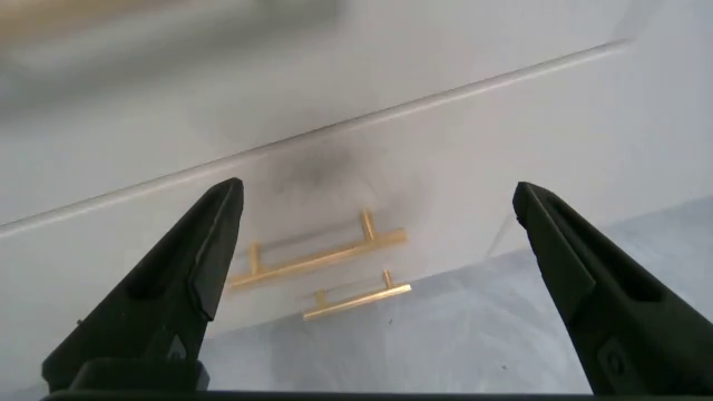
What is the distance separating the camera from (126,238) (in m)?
0.241

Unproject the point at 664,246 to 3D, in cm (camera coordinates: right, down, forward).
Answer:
(57.4, 8.5, 66.2)

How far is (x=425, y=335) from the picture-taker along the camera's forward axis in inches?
26.77

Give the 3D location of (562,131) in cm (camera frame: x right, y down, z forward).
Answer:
(15.2, -5.0, 26.4)

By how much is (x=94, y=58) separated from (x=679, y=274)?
0.864m

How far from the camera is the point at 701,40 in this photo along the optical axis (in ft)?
0.700

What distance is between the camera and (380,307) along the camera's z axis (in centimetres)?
71.9

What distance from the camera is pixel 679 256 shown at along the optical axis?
2.133ft

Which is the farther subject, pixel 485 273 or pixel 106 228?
pixel 485 273

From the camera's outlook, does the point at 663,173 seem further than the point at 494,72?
Yes

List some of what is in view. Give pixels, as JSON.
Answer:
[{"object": "flat pale drawer fronts", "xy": [468, 145]}]

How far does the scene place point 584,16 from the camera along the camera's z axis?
0.573ft

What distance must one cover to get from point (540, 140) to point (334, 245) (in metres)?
0.194

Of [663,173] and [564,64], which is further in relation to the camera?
[663,173]

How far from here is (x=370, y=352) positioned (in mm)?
688

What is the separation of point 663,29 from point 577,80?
4.6 cm

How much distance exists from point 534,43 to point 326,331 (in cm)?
65.5

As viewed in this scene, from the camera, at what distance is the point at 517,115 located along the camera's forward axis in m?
0.231
